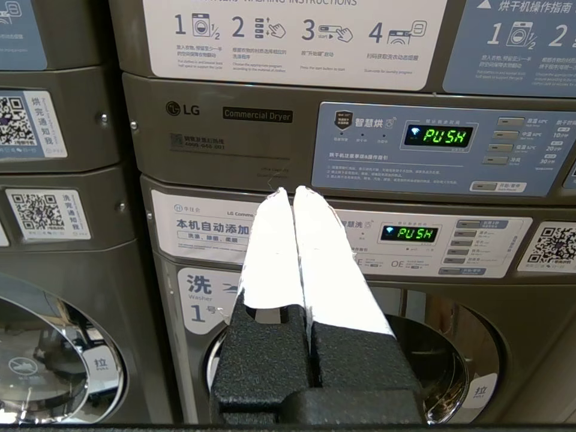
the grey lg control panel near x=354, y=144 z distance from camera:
0.437 meters
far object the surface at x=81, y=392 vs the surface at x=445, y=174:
the surface at x=81, y=392
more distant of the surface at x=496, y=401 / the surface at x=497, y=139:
the surface at x=496, y=401
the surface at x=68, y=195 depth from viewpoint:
0.508 meters
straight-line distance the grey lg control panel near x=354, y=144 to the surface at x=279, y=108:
0.092 meters
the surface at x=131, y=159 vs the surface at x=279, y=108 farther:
the surface at x=131, y=159
